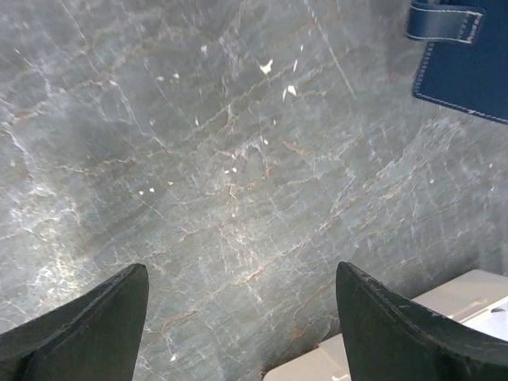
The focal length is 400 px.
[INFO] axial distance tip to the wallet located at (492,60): 14 centimetres
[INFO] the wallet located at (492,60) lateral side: right
